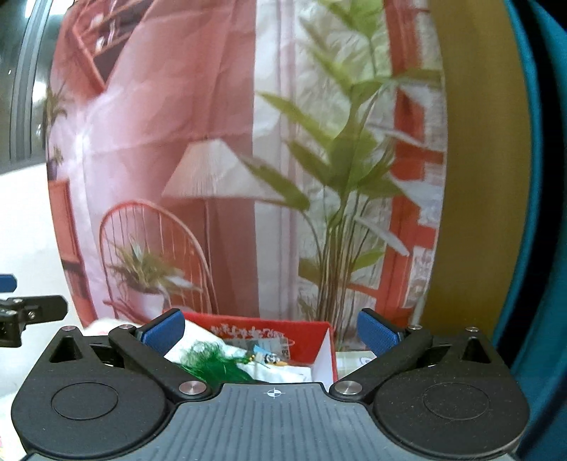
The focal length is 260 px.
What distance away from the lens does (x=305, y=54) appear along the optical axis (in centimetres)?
42.9

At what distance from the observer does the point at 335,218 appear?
53.7 cm

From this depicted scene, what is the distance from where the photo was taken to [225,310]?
2.162ft

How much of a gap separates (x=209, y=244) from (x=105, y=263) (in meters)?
0.414

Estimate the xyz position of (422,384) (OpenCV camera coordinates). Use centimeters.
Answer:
(3.8, 3.4, 5.2)

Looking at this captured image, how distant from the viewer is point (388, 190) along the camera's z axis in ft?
1.591

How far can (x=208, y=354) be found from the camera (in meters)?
0.372

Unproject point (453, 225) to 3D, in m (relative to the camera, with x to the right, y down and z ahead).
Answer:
(0.390, -0.047, 0.462)

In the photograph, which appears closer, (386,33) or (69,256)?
(386,33)

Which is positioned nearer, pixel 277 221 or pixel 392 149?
pixel 392 149

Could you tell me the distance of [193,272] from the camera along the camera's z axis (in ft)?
2.081

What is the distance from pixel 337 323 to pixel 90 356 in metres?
0.631

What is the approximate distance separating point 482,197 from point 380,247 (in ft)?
0.876

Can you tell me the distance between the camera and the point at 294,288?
61.7 cm

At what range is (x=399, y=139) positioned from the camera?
44.3 centimetres

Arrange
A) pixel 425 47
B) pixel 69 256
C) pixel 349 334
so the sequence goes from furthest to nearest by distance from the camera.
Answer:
pixel 69 256 → pixel 349 334 → pixel 425 47

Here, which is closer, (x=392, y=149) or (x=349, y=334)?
(x=392, y=149)

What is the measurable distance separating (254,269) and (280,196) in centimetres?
17.8

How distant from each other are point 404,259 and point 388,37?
0.479 meters

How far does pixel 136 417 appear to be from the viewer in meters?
0.042

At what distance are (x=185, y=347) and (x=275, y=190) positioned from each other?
346mm

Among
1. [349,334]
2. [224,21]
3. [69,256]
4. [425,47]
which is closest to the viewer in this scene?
[425,47]

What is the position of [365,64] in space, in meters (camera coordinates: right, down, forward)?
(0.190, -0.363, 0.408)
